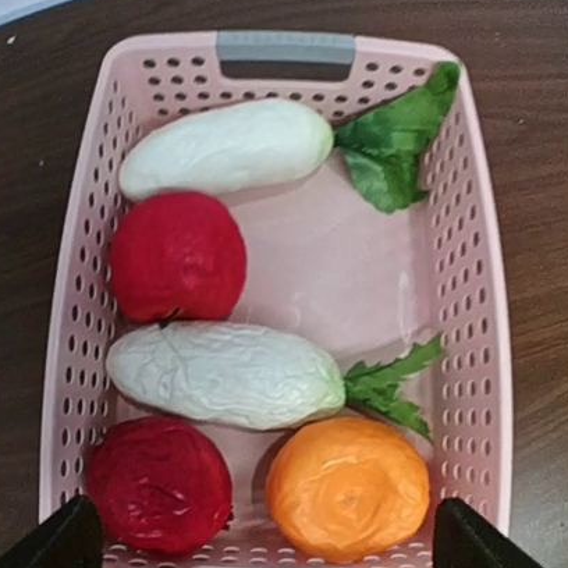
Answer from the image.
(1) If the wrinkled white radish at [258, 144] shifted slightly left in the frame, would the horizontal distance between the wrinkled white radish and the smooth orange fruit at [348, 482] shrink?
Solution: No.
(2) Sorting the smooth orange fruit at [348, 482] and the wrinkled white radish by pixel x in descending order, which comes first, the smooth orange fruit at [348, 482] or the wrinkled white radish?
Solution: The smooth orange fruit.
